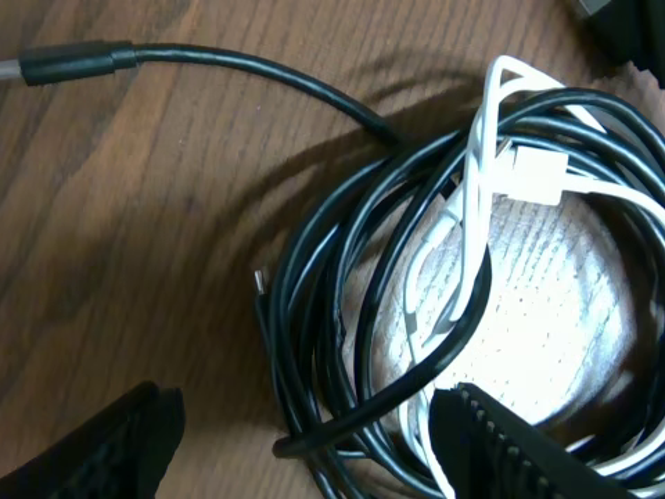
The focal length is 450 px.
Query: Does the black plug @ (x=647, y=29) appear on the left or right relative to the tool tip?
A: right
B: left
Result: A
Query: Distance the end effector must still advance to draw level with the black plug @ (x=647, y=29)?
A: 10.1 cm
B: 6.4 cm
C: 16.0 cm
Result: B
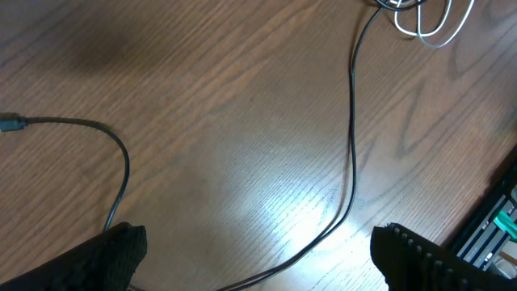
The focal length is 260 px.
Query: Does the black plug @ (x=11, y=120) appear on the left or right relative to the tool tip?
A: left
B: right
Result: A
Query: Distance the end effector must still advance to draw level with the black plug @ (x=11, y=120)?
A: 38.3 cm
B: 19.2 cm
Result: B
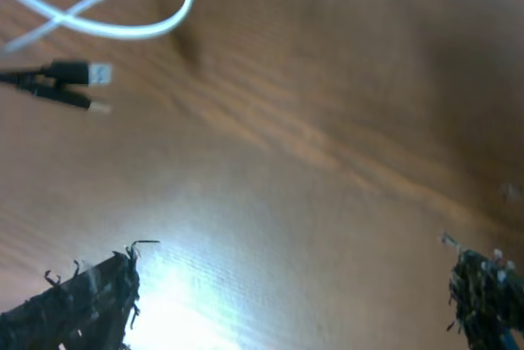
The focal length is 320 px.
Query: Does the plug @ (x=73, y=72) appear on the left or right relative to the tool tip?
A: right
B: left
Result: B
Query: Distance the end effector must still advance to draw level with the plug @ (x=73, y=72)?
A: 42.6 cm
B: 23.5 cm
Result: B
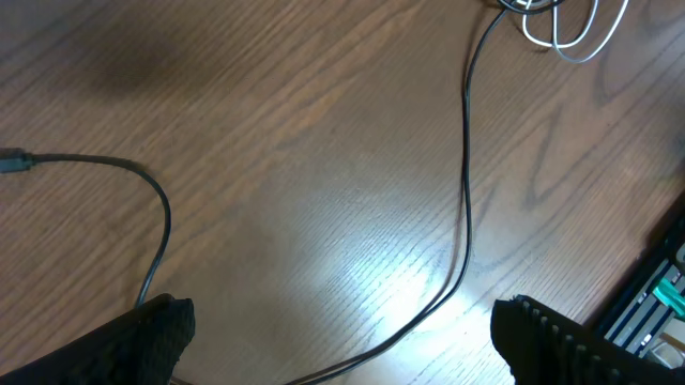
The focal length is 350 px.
Query: Does the black plug @ (x=17, y=162) appear on the left or right relative to the tool tip?
A: right
B: left
Result: B
Query: Distance the end effector must still advance to draw level with the black plug @ (x=17, y=162)?
A: 13.4 cm
B: 19.1 cm
Result: B
